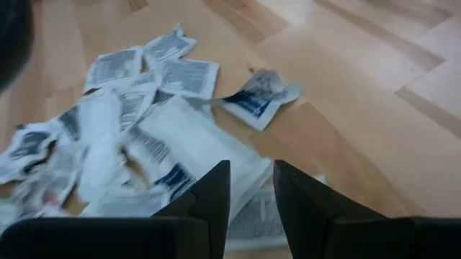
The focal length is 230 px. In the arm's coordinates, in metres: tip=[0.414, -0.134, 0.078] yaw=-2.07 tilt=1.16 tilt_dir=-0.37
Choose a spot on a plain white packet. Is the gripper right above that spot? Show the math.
Plain white packet: pixel (200, 144)
Spot straight below the gripper: (261, 191)
Offset right in the picture ≈ -0.032 m
Offset up in the picture ≈ 0.029 m
Picture right, in the arm's axes = (cos(yaw), sin(yaw)) = (cos(-2.07), sin(-2.07)) = (-0.479, -0.878)
Picture up, in the arm's axes = (-sin(yaw), cos(yaw)) = (0.878, -0.479)
Move = offset right * picture right + offset up * picture up = -0.032 * (-0.479, -0.878) + 0.029 * (0.878, -0.479) = (0.041, 0.014) m
Goal = tip + move = (0.414, -0.134) + (0.041, 0.014) = (0.455, -0.120) m
Distance to move = sqrt(0.041^2 + 0.014^2) = 0.043 m
Lined up (within 0.02 m)? 0.043 >= 0.02, so no
